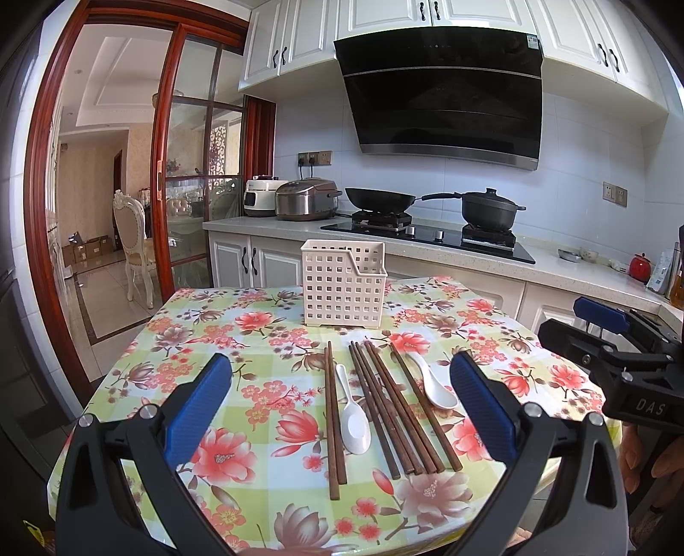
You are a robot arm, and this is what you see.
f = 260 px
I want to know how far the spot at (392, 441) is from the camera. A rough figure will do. 24 centimetres or so.
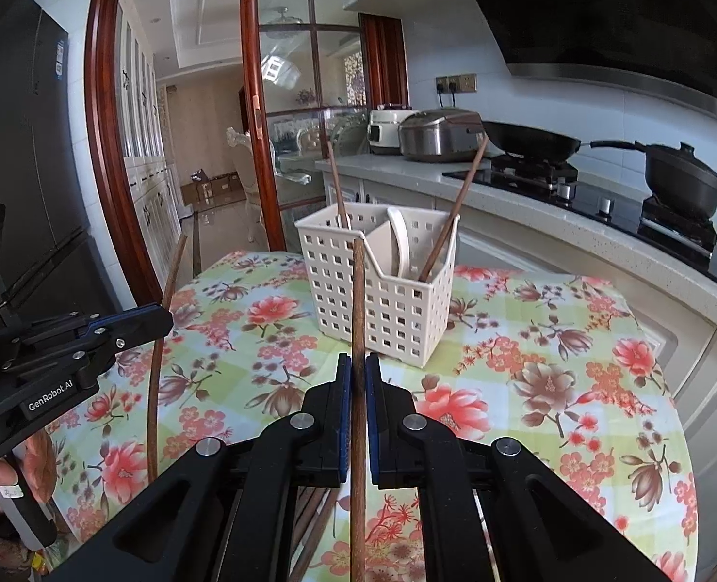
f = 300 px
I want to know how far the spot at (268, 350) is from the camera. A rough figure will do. 36 centimetres or so.
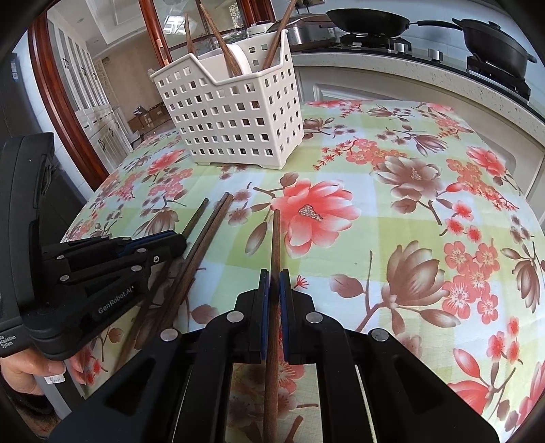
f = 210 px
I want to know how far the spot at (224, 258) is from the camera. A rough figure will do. 16 centimetres or so.
